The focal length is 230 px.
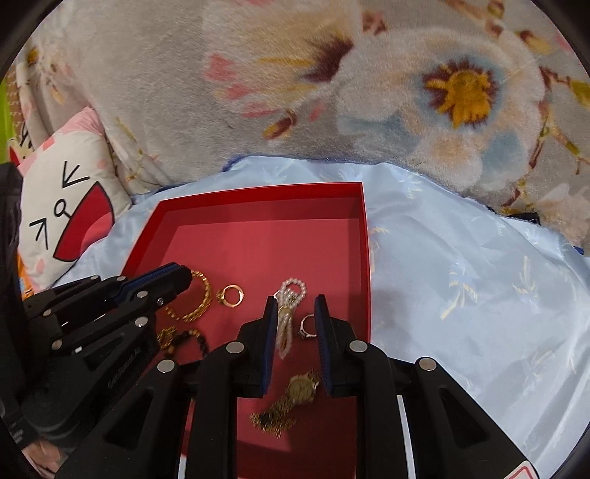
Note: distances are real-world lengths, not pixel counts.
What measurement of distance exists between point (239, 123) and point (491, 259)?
317 mm

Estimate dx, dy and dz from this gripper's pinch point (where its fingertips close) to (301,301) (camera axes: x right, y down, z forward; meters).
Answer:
(0.004, 0.010, 0.065)

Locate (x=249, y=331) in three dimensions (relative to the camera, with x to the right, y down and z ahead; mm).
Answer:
(-20, 35, 90)

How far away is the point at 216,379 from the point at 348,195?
0.191 m

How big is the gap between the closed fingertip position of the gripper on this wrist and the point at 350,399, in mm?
86

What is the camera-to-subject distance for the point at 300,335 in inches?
6.92

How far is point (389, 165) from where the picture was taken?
216 mm

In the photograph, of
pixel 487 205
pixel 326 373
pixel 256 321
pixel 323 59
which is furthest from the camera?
pixel 487 205

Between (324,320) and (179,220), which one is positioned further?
(179,220)

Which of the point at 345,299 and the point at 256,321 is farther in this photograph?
the point at 345,299

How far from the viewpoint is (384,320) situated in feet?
0.561

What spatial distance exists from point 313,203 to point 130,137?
0.365 m

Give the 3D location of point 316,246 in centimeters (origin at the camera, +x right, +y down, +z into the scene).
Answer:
(2.0, -0.1, 22.4)

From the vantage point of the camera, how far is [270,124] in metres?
0.234

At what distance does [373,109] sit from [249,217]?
0.177m

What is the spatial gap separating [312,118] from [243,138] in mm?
103

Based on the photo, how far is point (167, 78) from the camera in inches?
7.55

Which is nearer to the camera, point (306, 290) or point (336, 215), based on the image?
point (306, 290)

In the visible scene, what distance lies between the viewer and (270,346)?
0.083m

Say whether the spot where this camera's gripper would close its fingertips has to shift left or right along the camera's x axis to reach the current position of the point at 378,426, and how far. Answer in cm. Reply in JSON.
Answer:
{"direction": "right", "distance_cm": 2.0}

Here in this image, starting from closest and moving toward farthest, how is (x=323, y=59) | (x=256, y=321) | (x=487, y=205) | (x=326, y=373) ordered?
(x=326, y=373) → (x=256, y=321) → (x=323, y=59) → (x=487, y=205)

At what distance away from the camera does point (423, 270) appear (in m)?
0.176

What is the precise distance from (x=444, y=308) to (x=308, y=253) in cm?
13.7

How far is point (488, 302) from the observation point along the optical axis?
0.144 meters

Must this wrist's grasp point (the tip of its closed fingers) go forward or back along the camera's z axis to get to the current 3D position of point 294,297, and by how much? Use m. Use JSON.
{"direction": "forward", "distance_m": 0.060}

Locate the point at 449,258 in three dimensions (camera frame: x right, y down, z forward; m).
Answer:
(0.139, 0.009, 0.173)

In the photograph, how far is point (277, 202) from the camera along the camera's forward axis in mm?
232
